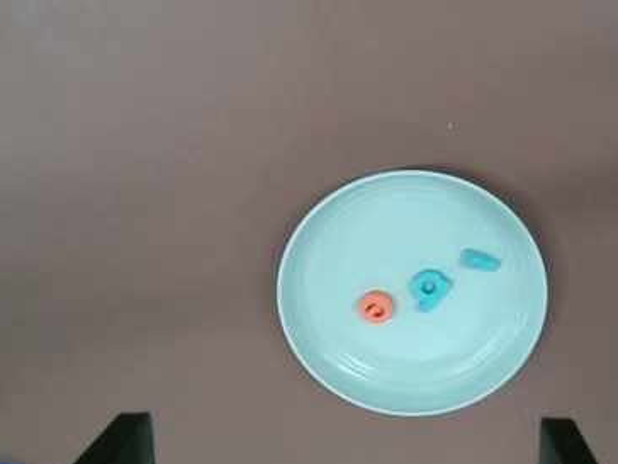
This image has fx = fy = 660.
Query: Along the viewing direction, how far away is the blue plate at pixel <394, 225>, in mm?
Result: 491 mm.
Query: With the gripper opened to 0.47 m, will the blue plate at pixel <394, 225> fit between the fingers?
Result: Yes.
